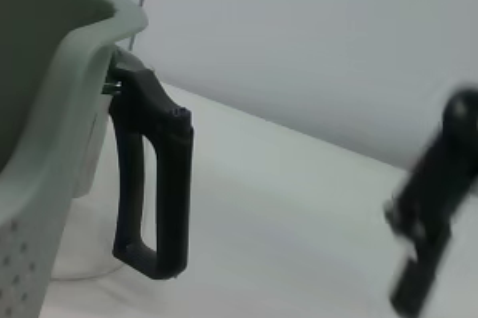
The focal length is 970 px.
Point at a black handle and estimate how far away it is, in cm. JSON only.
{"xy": [143, 112], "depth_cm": 48.8}
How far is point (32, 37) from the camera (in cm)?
31.9
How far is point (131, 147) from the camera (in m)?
0.503
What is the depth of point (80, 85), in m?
0.242
